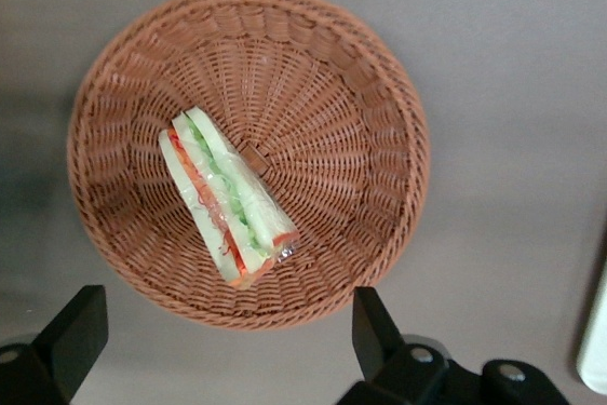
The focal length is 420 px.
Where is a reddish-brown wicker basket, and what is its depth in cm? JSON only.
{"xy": [368, 97], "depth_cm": 34.7}
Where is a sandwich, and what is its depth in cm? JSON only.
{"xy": [230, 199], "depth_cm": 30.6}
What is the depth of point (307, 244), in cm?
40.1
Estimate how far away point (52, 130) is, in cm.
39.2
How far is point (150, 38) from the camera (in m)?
0.32
